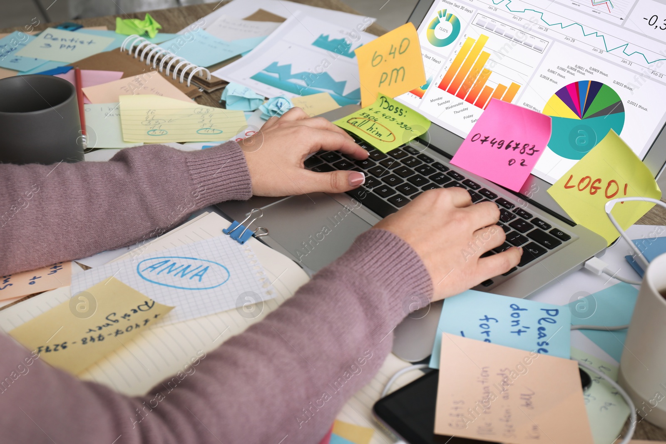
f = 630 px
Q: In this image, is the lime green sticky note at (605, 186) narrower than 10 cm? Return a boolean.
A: True
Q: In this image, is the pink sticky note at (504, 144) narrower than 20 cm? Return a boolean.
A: True
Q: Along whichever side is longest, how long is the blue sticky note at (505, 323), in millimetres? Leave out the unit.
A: 86
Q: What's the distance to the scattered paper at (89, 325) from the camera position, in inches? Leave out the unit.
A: 15.8
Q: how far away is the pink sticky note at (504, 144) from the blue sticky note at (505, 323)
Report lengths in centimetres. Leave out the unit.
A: 17.0
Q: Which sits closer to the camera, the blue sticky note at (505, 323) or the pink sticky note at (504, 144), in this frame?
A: blue sticky note
